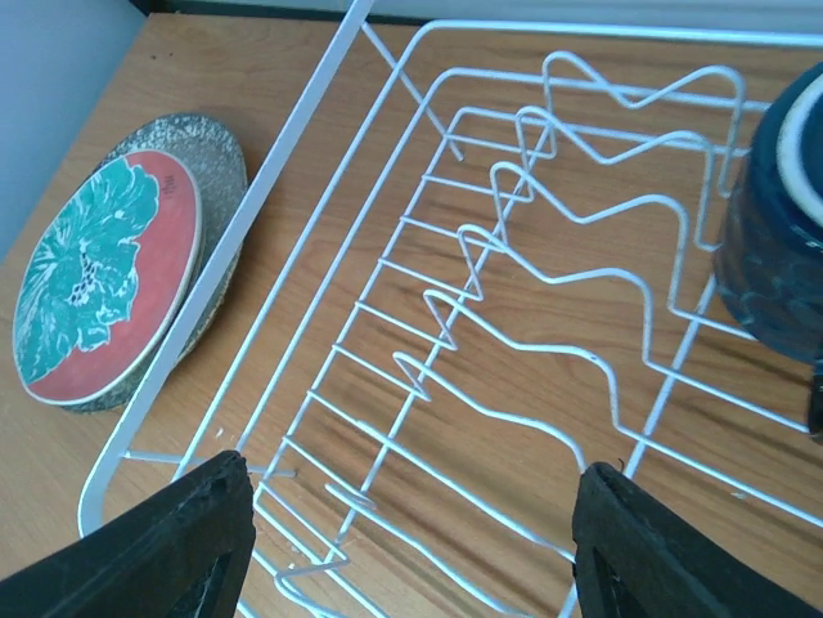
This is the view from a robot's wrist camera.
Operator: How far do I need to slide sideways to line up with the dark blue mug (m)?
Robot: right: 0.111 m
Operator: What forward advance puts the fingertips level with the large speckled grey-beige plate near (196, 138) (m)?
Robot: 0.397 m
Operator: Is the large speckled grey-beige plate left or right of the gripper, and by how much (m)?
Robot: left: 0.201 m
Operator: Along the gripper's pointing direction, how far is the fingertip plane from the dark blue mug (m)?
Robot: 0.080 m
